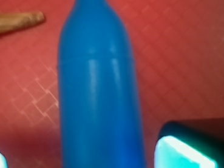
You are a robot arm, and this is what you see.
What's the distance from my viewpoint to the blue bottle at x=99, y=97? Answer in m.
About 0.081 m
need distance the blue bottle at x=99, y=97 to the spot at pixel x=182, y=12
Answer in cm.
About 7.8 cm
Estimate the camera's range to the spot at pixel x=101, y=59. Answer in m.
About 0.082 m
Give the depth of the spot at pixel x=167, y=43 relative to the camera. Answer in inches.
About 4.6 in
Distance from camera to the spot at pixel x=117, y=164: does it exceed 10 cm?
No
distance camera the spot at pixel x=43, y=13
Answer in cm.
About 10.8 cm
